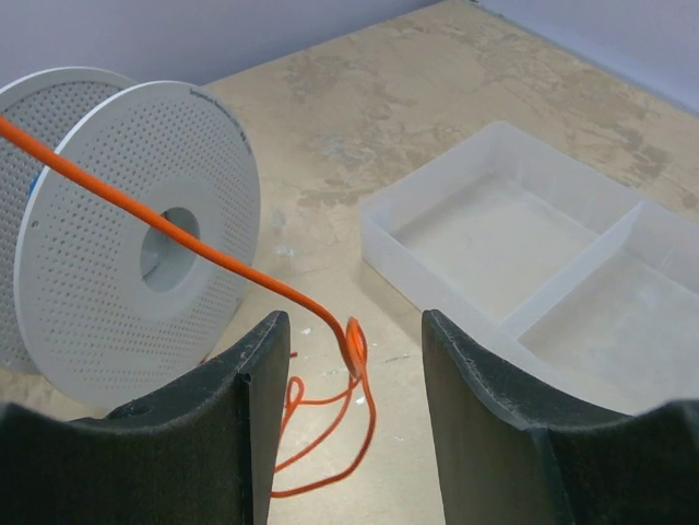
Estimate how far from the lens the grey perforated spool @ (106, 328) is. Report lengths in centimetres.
Approximately 25.9 centimetres.
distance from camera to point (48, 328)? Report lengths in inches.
Approximately 8.8 inches.
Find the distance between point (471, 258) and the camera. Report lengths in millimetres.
Looks like 400 millimetres.
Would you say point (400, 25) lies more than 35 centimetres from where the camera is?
yes
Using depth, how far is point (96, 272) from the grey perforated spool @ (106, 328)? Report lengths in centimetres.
The distance is about 3.4 centimetres.
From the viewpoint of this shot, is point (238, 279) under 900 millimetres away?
yes
